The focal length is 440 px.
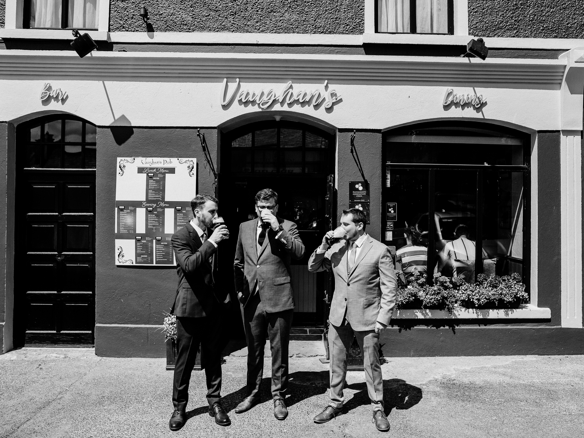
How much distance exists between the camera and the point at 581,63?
6.52 metres

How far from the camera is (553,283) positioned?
6715 mm

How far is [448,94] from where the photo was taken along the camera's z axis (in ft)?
21.8

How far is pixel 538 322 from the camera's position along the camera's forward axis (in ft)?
21.9

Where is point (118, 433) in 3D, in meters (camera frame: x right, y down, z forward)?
(-1.65, 2.05, 4.10)

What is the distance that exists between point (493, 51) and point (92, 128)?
247 inches

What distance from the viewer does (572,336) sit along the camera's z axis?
262 inches

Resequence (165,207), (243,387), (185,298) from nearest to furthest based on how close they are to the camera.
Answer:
(185,298) < (243,387) < (165,207)

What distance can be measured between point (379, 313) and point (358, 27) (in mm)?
4469

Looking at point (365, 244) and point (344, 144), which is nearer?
point (365, 244)

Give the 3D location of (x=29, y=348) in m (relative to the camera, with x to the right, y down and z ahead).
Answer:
(-4.03, 1.98, 6.56)

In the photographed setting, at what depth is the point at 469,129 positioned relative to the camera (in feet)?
22.8

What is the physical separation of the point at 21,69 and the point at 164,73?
2.07m

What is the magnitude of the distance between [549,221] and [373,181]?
8.99 feet

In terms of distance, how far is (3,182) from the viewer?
6312 mm

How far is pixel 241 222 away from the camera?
7.13m

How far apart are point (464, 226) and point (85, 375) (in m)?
5.90

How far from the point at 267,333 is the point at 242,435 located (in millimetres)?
1151

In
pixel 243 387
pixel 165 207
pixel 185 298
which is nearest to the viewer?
pixel 185 298

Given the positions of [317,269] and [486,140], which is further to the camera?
[486,140]

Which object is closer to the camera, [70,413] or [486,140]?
[70,413]

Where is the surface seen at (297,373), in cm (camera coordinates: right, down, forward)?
(7, 203, 574)

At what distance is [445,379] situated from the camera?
18.5ft
